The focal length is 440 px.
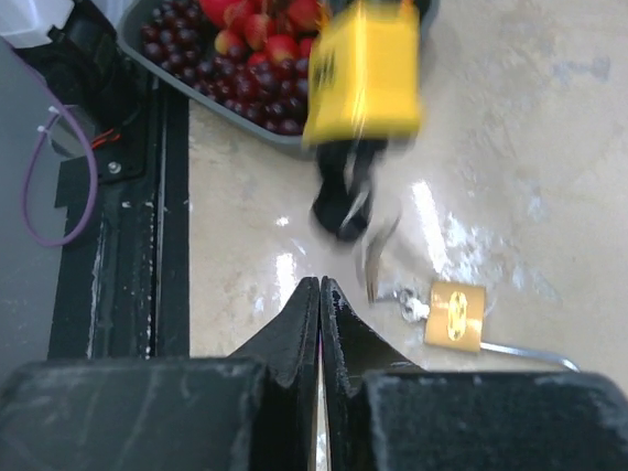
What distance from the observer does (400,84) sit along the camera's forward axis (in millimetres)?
124

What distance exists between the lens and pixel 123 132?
530mm

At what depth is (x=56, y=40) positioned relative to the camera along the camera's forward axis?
1.332 ft

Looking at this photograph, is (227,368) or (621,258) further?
(621,258)

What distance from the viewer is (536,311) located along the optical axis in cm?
36.1

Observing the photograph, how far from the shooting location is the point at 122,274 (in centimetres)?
46.3

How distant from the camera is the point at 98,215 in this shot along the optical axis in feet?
1.633

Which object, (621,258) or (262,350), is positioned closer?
(262,350)

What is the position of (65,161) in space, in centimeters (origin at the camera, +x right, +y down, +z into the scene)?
(-30.7, -9.1, 53.9)

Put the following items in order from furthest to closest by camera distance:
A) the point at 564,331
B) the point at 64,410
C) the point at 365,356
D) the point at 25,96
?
1. the point at 25,96
2. the point at 564,331
3. the point at 365,356
4. the point at 64,410

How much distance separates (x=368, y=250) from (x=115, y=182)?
310mm

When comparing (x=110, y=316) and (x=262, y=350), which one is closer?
(x=262, y=350)

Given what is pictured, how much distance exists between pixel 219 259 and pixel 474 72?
339 millimetres

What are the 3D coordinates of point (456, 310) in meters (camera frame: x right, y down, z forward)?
(0.120, 0.063, 0.361)

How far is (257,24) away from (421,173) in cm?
24.4

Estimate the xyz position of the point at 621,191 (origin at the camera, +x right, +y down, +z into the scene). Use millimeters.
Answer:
(279, -40, 382)

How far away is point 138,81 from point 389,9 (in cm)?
50.0

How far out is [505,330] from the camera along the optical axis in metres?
0.361

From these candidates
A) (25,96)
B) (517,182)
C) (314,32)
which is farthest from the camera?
(25,96)

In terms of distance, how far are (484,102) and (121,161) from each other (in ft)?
1.359

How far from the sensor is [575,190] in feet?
1.287

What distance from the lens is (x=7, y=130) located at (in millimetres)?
588

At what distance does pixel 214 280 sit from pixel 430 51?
0.350 m
